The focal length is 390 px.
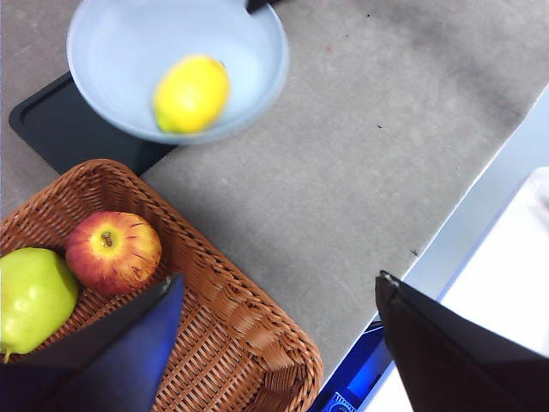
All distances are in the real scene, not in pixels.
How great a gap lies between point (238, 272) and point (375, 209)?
18.4 centimetres

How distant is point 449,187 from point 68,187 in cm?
40.6

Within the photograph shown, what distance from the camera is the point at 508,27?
57.1cm

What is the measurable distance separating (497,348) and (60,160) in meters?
0.460

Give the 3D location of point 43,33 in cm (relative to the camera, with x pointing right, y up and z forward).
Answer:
(-30.8, 22.4, 50.6)

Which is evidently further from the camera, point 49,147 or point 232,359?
point 49,147

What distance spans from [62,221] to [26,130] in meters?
0.143

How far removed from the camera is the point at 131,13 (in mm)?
428

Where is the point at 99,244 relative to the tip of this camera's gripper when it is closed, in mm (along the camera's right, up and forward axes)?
(-148, -4, 188)

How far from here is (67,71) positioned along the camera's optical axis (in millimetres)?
483

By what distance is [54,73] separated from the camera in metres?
0.482

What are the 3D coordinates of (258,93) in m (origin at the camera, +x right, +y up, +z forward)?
(-0.026, 0.128, 0.444)

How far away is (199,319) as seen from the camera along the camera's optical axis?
372 mm

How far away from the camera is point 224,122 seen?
0.432 m

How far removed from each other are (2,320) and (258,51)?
1.199ft

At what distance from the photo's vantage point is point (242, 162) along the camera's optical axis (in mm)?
451

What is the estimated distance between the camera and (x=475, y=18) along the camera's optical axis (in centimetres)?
57.4

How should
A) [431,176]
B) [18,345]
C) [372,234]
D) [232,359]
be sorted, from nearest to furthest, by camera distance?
[18,345] → [232,359] → [372,234] → [431,176]

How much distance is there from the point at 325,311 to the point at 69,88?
1.296 ft

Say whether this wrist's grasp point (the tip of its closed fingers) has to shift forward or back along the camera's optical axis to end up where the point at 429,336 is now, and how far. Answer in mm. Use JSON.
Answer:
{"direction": "back", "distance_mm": 38}

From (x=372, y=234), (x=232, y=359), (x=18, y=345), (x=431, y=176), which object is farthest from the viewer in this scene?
(x=431, y=176)

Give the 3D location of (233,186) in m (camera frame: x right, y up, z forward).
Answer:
(-0.053, 0.022, 0.438)

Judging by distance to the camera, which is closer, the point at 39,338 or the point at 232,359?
the point at 39,338

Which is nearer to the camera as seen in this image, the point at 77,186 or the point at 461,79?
the point at 77,186

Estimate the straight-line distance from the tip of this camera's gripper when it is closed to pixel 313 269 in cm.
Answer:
28.0

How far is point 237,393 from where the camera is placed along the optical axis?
0.349m

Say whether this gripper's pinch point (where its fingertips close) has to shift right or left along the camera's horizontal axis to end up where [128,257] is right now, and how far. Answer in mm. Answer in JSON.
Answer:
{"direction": "left", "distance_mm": 125}
